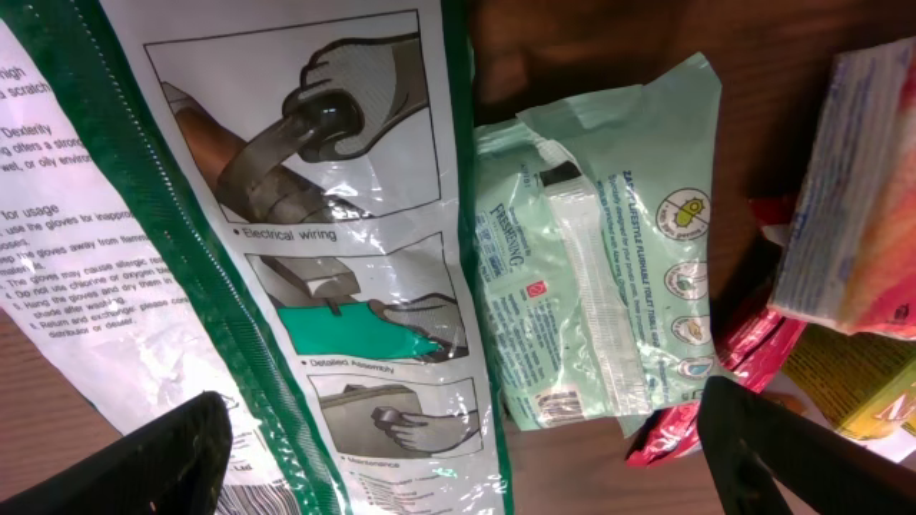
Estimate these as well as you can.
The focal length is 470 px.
Planning a pinch grasp on the pale green wipes pack at (627, 135): how wide is it?
A: 25 mm B: 56 mm
B
What's the distance between the pale green wipes pack at (627, 135) and the packet at (231, 256)?
A: 59 mm B: 100 mm
B
How far does the packet at (231, 256) lie from the point of view of this shot?
A: 115 mm B: 188 mm
A
